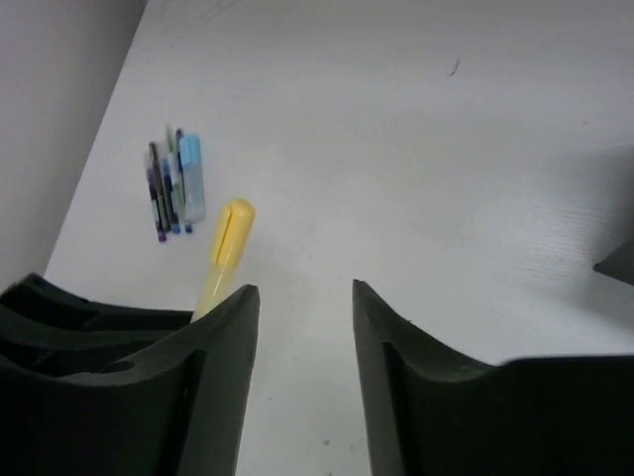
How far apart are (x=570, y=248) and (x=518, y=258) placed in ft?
0.119

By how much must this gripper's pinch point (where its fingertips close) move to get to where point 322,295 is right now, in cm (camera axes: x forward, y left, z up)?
(23.3, -0.9, -3.4)

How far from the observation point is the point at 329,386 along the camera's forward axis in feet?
1.182

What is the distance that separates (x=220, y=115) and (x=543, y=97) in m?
0.361

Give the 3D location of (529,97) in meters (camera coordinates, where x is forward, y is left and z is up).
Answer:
(0.329, -0.179, 0.121)

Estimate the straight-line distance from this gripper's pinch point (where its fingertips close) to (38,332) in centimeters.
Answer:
18.2

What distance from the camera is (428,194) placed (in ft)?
1.159

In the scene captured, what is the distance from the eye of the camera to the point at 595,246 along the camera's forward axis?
0.287 metres

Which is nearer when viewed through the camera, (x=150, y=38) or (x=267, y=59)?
(x=267, y=59)

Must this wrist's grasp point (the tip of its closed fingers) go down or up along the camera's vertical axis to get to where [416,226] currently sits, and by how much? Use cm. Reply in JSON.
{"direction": "up", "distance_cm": 3.2}

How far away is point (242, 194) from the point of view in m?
0.455

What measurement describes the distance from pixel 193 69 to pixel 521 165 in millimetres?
443

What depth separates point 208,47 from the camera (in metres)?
0.538

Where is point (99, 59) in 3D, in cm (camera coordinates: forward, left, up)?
(65.7, 37.3, 30.8)

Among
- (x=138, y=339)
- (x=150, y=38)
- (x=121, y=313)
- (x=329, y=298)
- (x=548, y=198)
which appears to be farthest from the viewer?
(x=150, y=38)

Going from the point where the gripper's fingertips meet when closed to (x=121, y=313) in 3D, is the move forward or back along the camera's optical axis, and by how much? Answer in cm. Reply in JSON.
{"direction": "forward", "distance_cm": 12.8}

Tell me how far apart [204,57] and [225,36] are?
4.1cm

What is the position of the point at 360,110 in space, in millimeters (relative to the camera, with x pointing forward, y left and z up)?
(404, -43, 134)

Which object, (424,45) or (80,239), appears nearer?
(424,45)

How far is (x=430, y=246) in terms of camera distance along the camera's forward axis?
13.53 inches

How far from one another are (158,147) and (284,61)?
0.709 feet

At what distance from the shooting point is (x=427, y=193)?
13.93 inches

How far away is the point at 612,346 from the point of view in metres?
0.271

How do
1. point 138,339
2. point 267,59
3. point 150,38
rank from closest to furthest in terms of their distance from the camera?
point 138,339 → point 267,59 → point 150,38

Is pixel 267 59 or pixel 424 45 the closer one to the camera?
pixel 424 45

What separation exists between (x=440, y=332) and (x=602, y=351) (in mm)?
112

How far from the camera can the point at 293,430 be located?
367 millimetres
